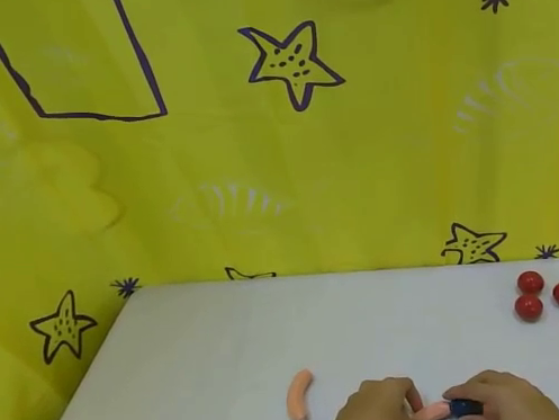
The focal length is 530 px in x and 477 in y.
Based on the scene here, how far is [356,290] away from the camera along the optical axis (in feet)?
2.464

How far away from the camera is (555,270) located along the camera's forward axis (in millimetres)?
675

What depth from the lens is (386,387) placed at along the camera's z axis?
0.516 m

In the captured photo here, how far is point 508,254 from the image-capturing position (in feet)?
2.332

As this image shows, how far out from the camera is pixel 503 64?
511 millimetres

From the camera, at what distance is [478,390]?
52.3 centimetres

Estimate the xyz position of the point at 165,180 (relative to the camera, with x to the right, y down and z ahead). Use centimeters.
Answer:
(-13.6, -4.1, 69.1)

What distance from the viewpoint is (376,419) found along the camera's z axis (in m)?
0.477

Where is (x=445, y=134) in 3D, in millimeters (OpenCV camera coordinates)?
(187, -96, 580)

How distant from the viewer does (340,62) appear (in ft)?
1.724

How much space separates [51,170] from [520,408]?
1.949 feet

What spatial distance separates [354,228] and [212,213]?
0.186m

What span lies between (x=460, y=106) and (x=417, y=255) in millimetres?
267

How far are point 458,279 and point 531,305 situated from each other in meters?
0.117

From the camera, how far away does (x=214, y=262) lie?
2.646 ft

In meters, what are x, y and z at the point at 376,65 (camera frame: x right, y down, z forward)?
(0.097, -0.163, 0.525)
